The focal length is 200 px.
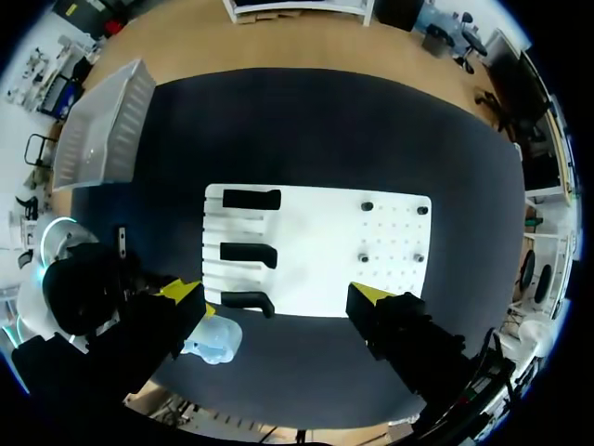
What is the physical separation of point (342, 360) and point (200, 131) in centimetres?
39.7

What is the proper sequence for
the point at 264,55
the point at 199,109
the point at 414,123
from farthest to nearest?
the point at 264,55, the point at 199,109, the point at 414,123

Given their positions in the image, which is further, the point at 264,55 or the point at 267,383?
the point at 264,55

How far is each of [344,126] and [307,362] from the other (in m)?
0.334

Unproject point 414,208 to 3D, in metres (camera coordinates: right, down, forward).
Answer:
(0.167, -0.011, 0.212)

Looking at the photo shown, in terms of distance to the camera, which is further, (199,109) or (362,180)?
(199,109)

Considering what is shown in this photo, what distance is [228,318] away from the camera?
0.240m

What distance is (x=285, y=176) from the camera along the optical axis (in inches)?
9.25

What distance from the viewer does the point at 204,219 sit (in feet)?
0.786

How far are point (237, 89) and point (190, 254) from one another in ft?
0.820

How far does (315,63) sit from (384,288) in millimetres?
1338

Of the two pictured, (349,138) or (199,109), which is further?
(199,109)

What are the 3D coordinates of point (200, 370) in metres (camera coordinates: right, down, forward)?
(-0.147, 0.271, 0.246)

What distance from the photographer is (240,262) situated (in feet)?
0.769

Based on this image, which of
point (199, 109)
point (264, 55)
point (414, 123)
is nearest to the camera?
point (414, 123)

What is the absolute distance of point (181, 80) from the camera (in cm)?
26.1

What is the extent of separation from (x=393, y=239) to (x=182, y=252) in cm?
28.0

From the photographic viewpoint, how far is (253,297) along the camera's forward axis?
215mm

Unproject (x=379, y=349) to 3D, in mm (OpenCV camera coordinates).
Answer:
(41, 57, 63)

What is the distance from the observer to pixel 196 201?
0.247 metres

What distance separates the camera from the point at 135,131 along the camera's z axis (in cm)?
25.2

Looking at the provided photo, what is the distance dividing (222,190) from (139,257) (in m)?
0.193

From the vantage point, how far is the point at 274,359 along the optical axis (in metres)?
0.234
